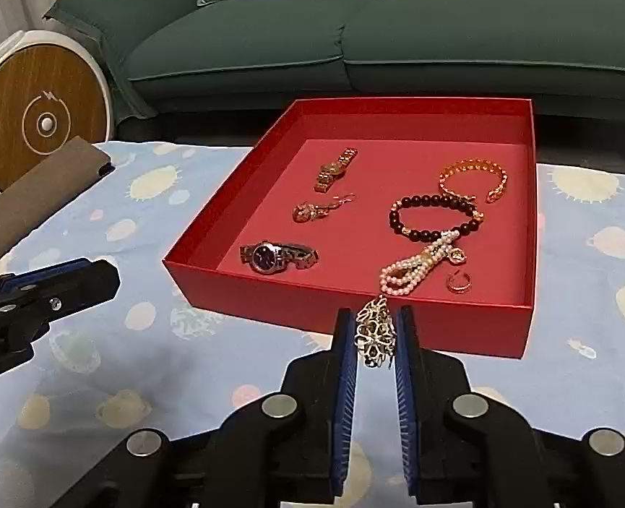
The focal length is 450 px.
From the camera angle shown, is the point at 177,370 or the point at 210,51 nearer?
the point at 177,370

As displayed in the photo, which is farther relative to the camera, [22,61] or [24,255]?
[22,61]

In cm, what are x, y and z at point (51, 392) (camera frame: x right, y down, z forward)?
(-20.5, 11.1, 29.3)

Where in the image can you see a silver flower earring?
(376,332)

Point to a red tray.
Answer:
(259, 177)

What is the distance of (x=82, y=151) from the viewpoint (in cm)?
56.4

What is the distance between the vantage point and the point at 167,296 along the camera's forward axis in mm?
342

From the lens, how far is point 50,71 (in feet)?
3.224

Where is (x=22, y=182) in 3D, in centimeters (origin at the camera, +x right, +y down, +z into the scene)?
(-42.8, -8.9, 54.5)

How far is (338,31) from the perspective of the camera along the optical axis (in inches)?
33.92

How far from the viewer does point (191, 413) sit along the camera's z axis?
260 millimetres

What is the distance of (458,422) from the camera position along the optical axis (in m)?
0.075

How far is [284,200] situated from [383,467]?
25.1 centimetres

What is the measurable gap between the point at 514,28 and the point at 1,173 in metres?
1.233

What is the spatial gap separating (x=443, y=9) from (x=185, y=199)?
68.3 cm

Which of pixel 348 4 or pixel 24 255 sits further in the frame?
pixel 348 4

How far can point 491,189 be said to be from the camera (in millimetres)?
337

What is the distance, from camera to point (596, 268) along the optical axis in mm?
256

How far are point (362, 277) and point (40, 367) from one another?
0.903 ft
